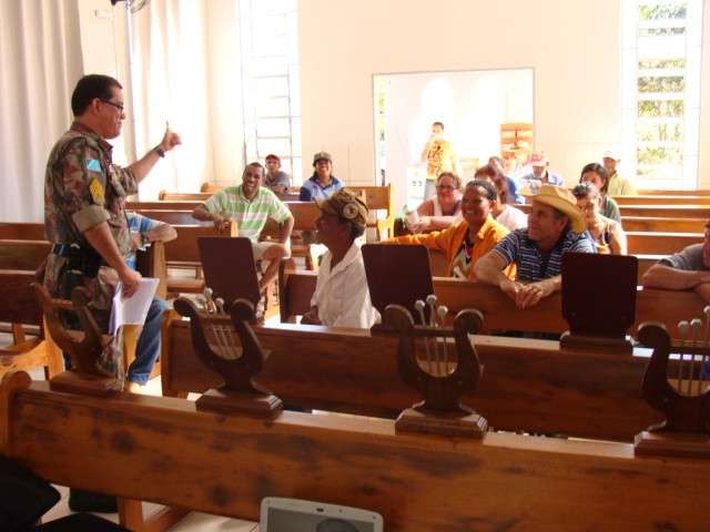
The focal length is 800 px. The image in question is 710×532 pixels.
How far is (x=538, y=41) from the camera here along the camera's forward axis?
10.6m

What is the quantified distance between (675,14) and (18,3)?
26.2 feet

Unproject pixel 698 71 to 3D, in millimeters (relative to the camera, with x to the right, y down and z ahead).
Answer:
(4455, -2526, 10328)

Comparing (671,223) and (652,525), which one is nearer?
(652,525)

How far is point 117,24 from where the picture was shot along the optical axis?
9.36m

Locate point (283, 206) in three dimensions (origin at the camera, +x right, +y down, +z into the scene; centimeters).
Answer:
(-51, -42, 568)

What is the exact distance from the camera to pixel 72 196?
2703 millimetres

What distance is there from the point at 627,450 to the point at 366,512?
434 mm

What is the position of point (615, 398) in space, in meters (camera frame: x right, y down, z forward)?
(0.67, 0.34, 2.06)

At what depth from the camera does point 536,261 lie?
3273 millimetres

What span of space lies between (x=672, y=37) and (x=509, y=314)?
882 cm

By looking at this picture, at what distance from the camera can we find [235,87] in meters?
12.2

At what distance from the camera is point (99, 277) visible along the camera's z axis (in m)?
2.82

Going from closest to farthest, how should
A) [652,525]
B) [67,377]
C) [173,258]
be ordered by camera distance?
[652,525], [67,377], [173,258]

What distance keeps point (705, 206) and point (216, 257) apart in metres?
4.63

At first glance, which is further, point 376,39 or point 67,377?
point 376,39

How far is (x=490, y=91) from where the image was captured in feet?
35.5

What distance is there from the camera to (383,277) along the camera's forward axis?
252 cm

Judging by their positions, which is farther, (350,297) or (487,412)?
(350,297)

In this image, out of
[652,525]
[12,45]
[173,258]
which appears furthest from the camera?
[12,45]

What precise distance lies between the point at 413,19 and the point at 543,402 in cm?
973

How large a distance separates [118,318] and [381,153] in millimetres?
8708

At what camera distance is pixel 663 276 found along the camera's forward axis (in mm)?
2775
